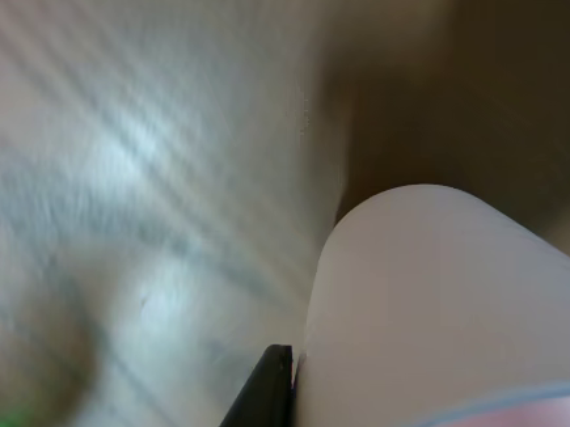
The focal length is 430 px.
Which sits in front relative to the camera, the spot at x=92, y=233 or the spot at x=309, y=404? spot at x=309, y=404
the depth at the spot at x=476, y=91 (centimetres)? 12
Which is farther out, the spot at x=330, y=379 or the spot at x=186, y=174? spot at x=186, y=174
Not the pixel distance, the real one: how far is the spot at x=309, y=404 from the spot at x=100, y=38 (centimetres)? 11
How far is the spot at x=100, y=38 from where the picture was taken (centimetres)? 12
